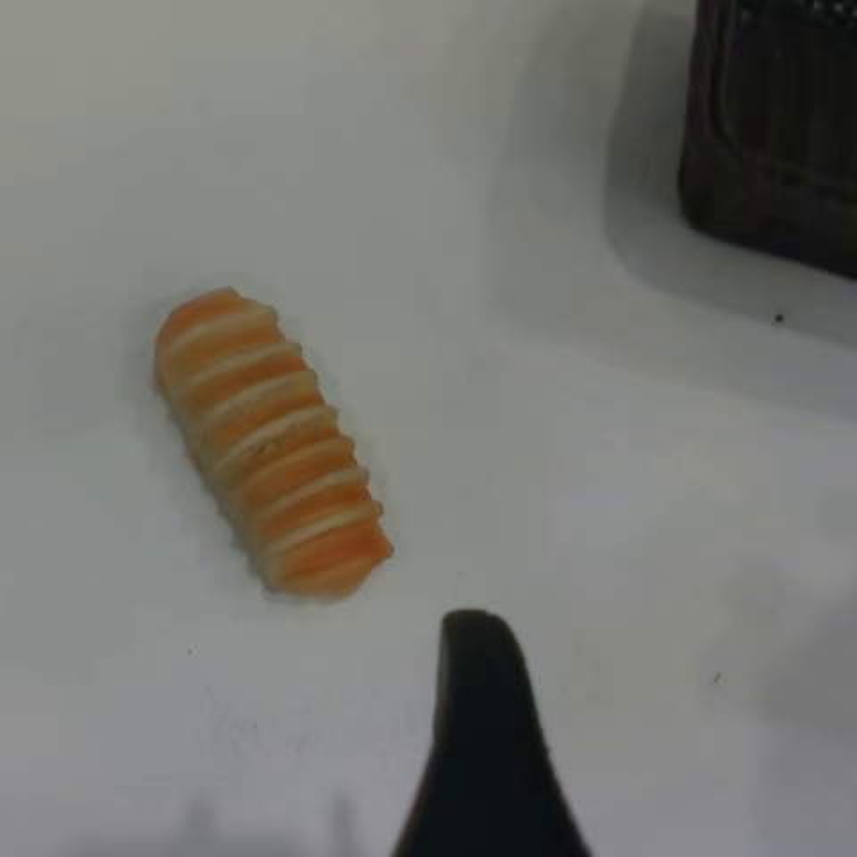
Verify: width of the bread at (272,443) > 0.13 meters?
no

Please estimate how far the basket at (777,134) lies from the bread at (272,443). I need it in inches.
From the basket at (777,134) to the bread at (272,443) it is 12.1 inches.

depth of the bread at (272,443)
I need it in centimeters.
The z-distance from the camera to the bread at (272,443) is 45.9 centimeters.

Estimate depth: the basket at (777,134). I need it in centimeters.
The camera sees the basket at (777,134) at a depth of 55.2 centimeters.

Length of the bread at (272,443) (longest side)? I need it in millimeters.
Tip to tip, the bread at (272,443) measures about 148 millimeters.

